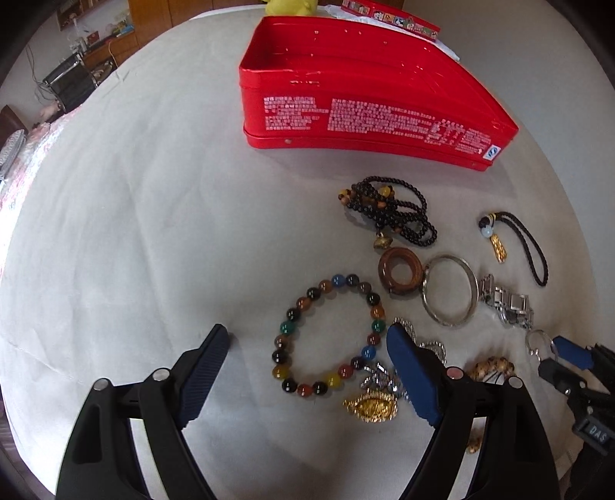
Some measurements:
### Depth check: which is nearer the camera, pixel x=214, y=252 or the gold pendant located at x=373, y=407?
the gold pendant located at x=373, y=407

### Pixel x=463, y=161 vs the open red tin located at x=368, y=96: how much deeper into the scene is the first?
roughly 2.1 inches

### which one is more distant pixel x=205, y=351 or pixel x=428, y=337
pixel x=428, y=337

